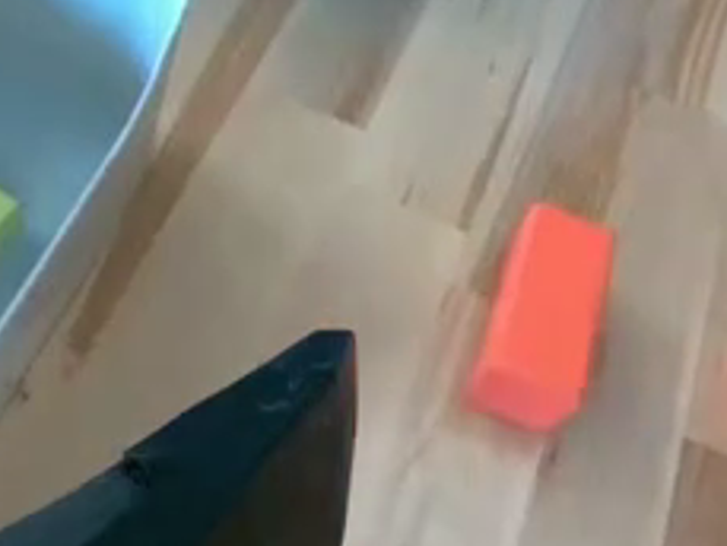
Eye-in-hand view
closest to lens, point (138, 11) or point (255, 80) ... Point (138, 11)
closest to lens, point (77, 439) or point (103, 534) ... Point (103, 534)
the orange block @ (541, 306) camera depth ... 306 mm
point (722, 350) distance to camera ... 343 mm
